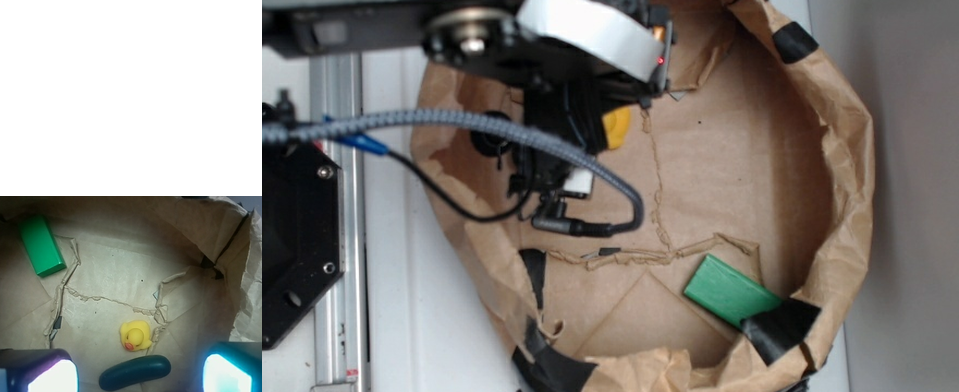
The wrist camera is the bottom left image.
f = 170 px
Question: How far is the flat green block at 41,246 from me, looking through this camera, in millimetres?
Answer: 170 millimetres

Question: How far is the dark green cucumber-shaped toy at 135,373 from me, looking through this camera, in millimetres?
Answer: 157 millimetres

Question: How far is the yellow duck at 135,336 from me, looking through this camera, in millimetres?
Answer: 161 millimetres

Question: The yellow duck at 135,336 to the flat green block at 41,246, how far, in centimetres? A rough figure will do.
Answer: 13 centimetres

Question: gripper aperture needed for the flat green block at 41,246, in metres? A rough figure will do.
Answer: 0.03 metres

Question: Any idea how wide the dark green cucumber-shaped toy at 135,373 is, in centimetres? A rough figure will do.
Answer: 2 centimetres

